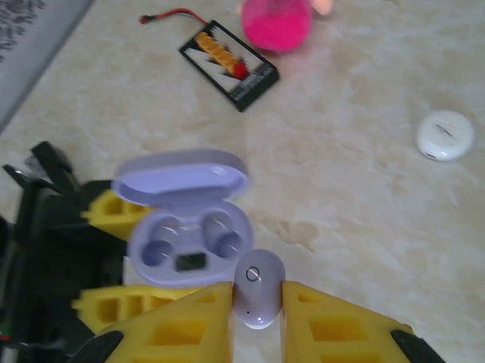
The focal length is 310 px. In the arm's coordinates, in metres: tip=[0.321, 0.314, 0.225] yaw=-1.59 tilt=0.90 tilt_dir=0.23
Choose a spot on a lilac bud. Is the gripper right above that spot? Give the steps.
Lilac bud: pixel (256, 292)
Where the gripper would land: (257, 298)
Offset right in the image ≈ 0.002 m
Offset up in the image ≈ 0.001 m
Image right, in the arm's axes = (cos(yaw), sin(yaw)) = (cos(-1.59), sin(-1.59)) = (-0.019, -1.000)
Image up, in the arm's axes = (-sin(yaw), cos(yaw)) = (1.000, -0.019)
Move = offset right * image right + offset up * image up = 0.002 * (-0.019, -1.000) + 0.001 * (1.000, -0.019) = (0.001, -0.002) m
New position = tip + move = (0.321, 0.314) + (0.001, -0.002) = (0.322, 0.312) m
Length of the move = sqrt(0.001^2 + (-0.002)^2) = 0.002 m
Lined up (within 0.02 m)? 0.002 < 0.02, so yes
